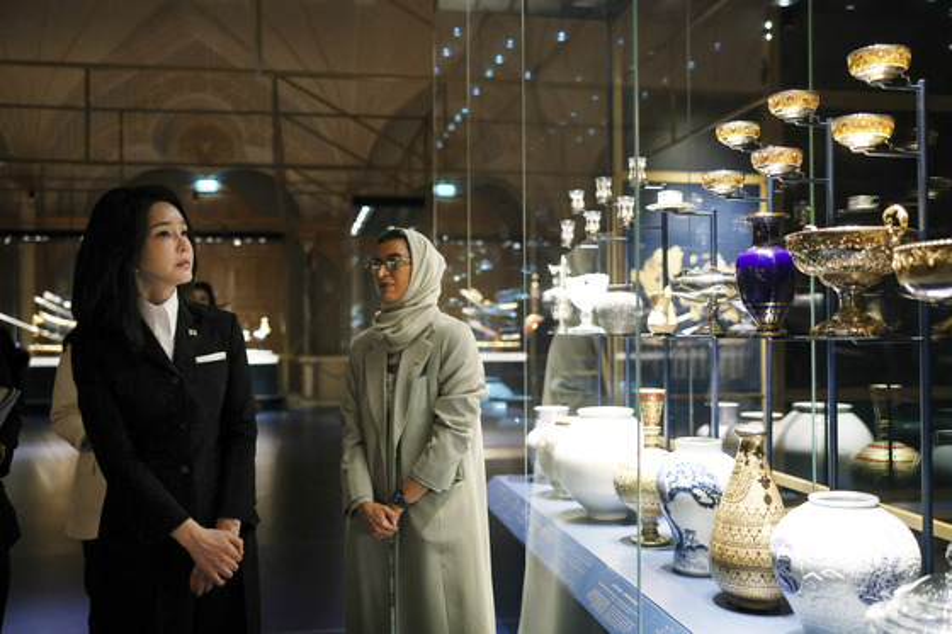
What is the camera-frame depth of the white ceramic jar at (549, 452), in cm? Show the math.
Opposite edges: (560, 417), (559, 499)
Actual span across the line of sight ≈ 22.7 cm
Apparent span = sqrt((560 - 559)^2 + (499 - 417)^2) = 82 px
Focal length ≈ 850 px
Depth = focal length * actual span / apparent span = 850 * 22.7 / 82 = 235.3 cm
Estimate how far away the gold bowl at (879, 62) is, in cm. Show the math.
Opposite edges: (848, 70), (911, 56)
Actual span across the line of sight ≈ 12.2 cm
Apparent span = sqrt((911 - 848)^2 + (70 - 56)^2) = 65 px
Depth = focal length * actual span / apparent span = 850 * 12.2 / 65 = 159.5 cm
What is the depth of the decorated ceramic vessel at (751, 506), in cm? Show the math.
Opposite edges: (750, 424), (748, 610)
Actual span across the line of sight ≈ 36.7 cm
Apparent span = sqrt((750 - 748)^2 + (610 - 424)^2) = 186 px
Depth = focal length * actual span / apparent span = 850 * 36.7 / 186 = 167.7 cm
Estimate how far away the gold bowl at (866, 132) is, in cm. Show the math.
Opposite edges: (830, 129), (894, 129)
Actual span across the line of sight ≈ 12.3 cm
Apparent span = 894 - 830 = 64 px
Depth = focal length * actual span / apparent span = 850 * 12.3 / 64 = 163.4 cm
